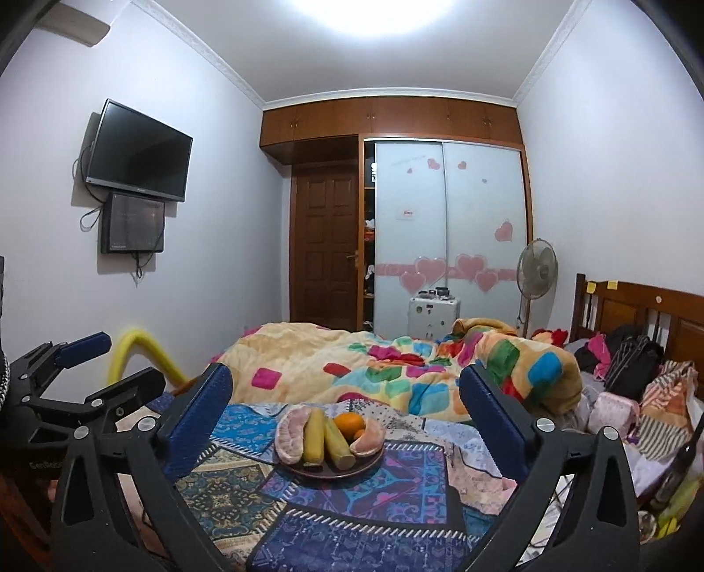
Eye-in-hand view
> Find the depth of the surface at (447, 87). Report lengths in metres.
It's 1.861 metres away.
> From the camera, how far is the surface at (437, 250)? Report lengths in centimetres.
Approximately 218.0 centimetres.
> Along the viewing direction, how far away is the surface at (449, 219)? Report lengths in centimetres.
That's 212.5 centimetres.
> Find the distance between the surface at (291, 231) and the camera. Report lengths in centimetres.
Depth: 305.9 centimetres.
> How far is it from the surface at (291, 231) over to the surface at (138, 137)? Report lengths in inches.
Around 85.7 inches.
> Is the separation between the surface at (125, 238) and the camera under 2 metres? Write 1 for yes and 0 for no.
1
